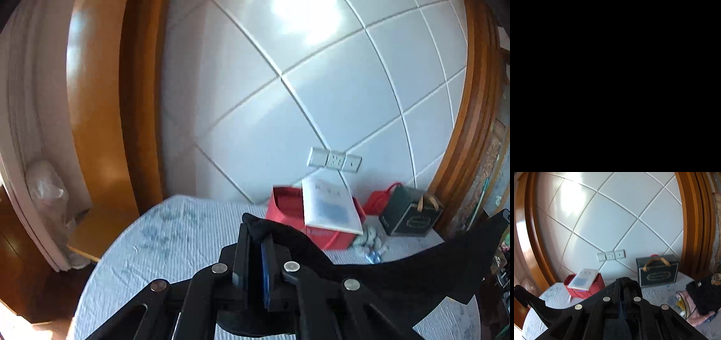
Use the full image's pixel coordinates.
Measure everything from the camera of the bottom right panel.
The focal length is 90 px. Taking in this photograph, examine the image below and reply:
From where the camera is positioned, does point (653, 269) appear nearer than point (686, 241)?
Yes

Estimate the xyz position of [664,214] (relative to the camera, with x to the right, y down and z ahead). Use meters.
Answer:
(0.411, -0.374, 0.652)

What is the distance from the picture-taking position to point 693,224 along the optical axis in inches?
21.81

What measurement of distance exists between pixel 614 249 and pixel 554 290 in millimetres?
703

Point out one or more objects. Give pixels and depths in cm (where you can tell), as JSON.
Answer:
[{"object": "black garment", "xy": [548, 311]}, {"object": "dark green gift box", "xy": [657, 272], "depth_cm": 50.5}]

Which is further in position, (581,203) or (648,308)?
(581,203)

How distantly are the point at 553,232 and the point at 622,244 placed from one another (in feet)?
2.363

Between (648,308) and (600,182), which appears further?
(600,182)

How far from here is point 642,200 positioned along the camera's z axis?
62.1 cm

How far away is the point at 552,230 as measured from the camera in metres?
0.727

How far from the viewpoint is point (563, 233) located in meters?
0.744

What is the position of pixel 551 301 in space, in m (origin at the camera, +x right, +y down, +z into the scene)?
(-0.558, 0.376, 0.529)

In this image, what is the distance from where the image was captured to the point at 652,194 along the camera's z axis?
22.99 inches

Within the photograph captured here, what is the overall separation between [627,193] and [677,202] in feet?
1.537

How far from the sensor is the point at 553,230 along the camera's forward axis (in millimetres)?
728

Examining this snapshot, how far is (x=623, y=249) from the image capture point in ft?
2.633

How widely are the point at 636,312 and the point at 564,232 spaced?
0.897 meters

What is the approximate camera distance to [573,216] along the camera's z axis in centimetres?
68.3
